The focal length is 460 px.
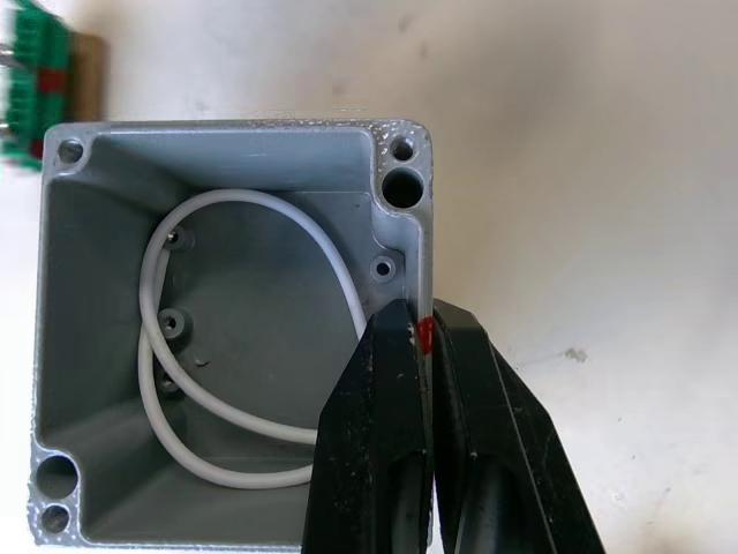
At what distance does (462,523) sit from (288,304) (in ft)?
0.22

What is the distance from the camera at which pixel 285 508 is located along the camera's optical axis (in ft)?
0.31

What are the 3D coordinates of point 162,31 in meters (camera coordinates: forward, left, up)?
(0.146, 0.067, 0.079)

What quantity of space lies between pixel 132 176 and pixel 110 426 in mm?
54

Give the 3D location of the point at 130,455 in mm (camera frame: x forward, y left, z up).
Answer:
(98, 52, -39)

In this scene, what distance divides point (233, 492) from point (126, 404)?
32 millimetres

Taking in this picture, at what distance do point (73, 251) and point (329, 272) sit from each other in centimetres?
5.5

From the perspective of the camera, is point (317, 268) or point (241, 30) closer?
point (317, 268)

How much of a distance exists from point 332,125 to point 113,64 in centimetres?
10.4

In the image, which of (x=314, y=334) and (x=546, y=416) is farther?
(x=314, y=334)

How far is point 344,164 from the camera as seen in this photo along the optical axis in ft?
0.32

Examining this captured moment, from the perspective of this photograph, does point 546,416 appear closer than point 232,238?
Yes

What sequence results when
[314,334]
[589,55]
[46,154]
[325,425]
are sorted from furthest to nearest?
[589,55], [314,334], [46,154], [325,425]

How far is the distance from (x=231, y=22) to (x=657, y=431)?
17.7 cm

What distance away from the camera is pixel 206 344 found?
0.379ft

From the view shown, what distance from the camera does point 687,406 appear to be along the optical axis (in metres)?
0.13

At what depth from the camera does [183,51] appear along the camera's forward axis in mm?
145

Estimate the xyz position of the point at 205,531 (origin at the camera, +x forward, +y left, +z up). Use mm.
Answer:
(88, 32, -50)

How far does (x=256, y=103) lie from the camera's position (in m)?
0.14

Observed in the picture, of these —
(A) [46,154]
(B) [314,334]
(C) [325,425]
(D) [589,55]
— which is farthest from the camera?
(D) [589,55]

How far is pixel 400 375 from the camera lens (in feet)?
0.23

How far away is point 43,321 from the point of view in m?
0.09

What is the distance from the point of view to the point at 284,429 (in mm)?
105
